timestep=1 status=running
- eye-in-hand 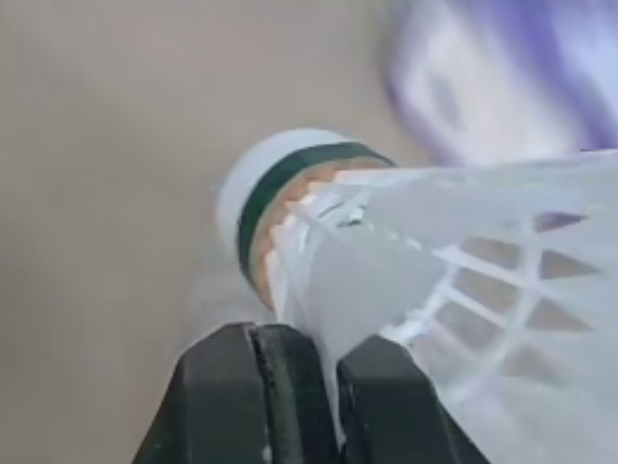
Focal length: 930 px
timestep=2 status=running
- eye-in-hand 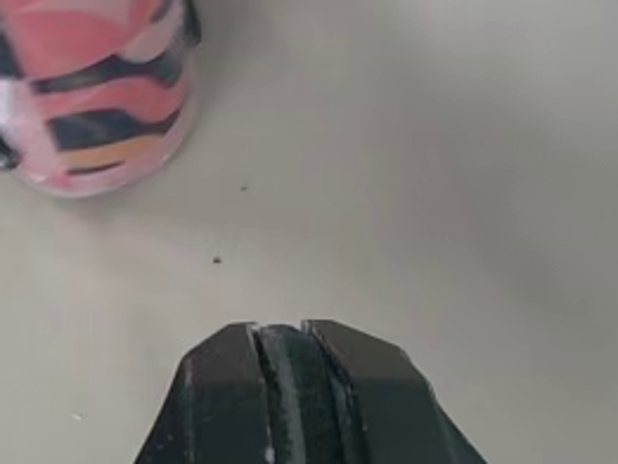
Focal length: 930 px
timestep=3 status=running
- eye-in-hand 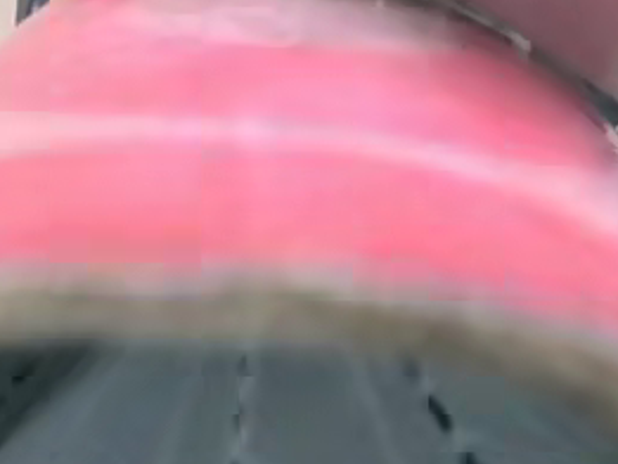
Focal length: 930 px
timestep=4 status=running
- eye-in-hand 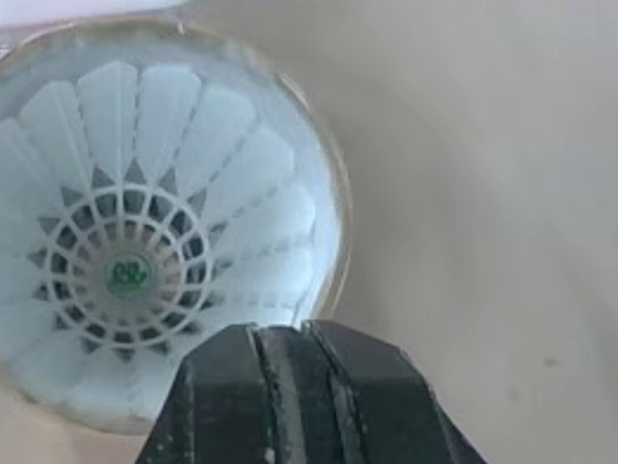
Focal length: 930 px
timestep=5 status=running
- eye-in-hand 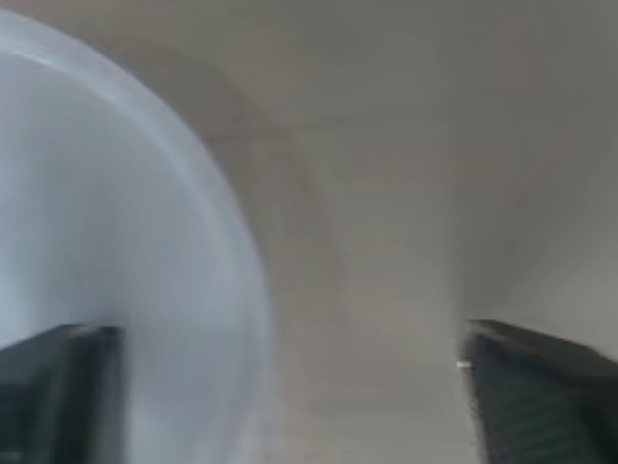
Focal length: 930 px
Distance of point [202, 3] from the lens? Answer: 0.098 meters
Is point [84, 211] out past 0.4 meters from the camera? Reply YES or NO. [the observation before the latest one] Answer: NO
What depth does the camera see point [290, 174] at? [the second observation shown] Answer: 0.225 meters
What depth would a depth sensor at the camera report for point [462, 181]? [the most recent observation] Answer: 0.104 meters
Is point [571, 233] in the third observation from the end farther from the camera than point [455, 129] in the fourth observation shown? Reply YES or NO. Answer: NO
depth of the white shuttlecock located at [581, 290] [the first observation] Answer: 0.123 meters
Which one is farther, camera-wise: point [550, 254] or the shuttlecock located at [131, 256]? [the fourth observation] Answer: point [550, 254]
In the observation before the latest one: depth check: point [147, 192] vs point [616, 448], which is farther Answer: point [616, 448]
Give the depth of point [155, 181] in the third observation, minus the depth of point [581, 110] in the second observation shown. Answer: -0.196 meters
